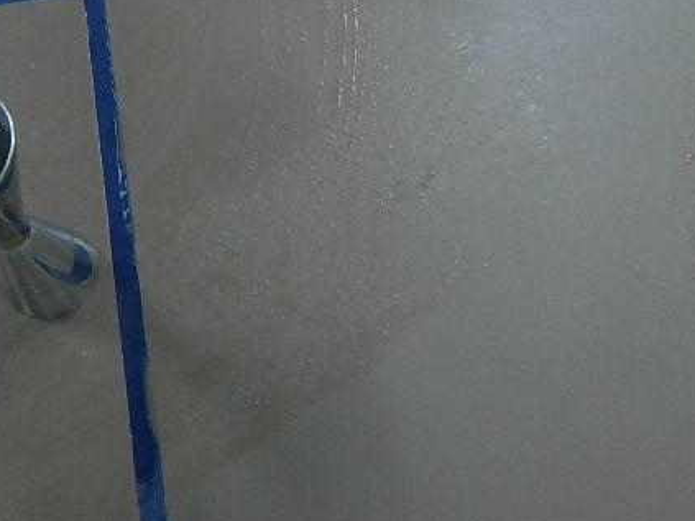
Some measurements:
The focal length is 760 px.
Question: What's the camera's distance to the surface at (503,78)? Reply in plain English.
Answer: It's about 37.7 cm away.

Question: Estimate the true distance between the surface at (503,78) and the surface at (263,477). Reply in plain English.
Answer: It's about 22.0 cm.

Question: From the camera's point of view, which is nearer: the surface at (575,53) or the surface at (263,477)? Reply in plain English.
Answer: Going with the surface at (263,477).

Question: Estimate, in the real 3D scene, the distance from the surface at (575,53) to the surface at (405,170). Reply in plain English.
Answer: About 11.1 cm.

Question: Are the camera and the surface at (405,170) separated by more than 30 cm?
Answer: Yes.

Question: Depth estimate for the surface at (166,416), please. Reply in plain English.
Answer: The surface at (166,416) sits about 31.6 cm away.

